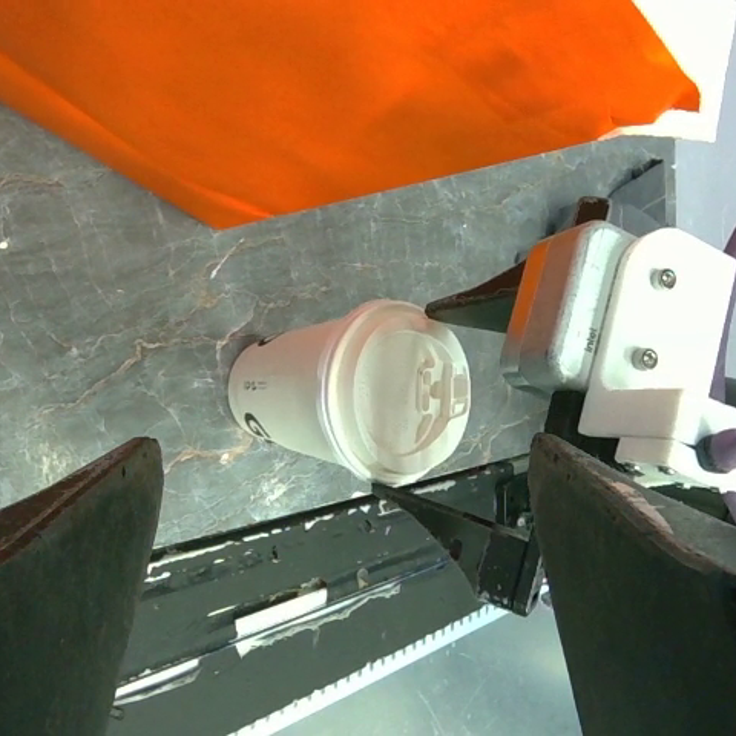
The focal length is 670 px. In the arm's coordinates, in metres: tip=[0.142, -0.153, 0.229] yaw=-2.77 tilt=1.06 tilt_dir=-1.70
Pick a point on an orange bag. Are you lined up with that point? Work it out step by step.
Orange bag: pixel (270, 108)
Spot straight below the gripper: (40, 407)
Error right in the image ≈ 0.032 m
Error up in the image ≈ 0.108 m
Image right, in the arm's axes = (cos(yaw), sin(yaw)) = (cos(-2.77), sin(-2.77)) = (-0.932, -0.363)
Image up, in the arm's axes = (-sin(yaw), cos(yaw)) = (0.363, -0.932)
Move = error right × image right + error up × image up = 0.032 × (-0.932, -0.363) + 0.108 × (0.363, -0.932) = (0.009, -0.112) m
Target = tip + move = (0.142, -0.153) + (0.009, -0.112) = (0.151, -0.265) m
Distance to move = √(0.009² + (-0.112)²) = 0.112 m
Lined up (within 0.02 m)? 0.112 ≥ 0.02, so no
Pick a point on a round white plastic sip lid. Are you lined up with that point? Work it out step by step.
Round white plastic sip lid: pixel (396, 376)
Spot straight below the gripper: (40, 407)
Error right in the image ≈ 0.124 m
Error up in the image ≈ 0.014 m
Image right, in the arm's axes = (cos(yaw), sin(yaw)) = (cos(-2.77), sin(-2.77)) = (-0.932, -0.363)
Image up, in the arm's axes = (-sin(yaw), cos(yaw)) = (0.363, -0.932)
Move = error right × image right + error up × image up = 0.124 × (-0.932, -0.363) + 0.014 × (0.363, -0.932) = (-0.110, -0.058) m
Target = tip + move = (0.142, -0.153) + (-0.110, -0.058) = (0.032, -0.211) m
Distance to move = √((-0.110)² + (-0.058)²) = 0.124 m
Lined up (within 0.02 m)? 0.124 ≥ 0.02, so no
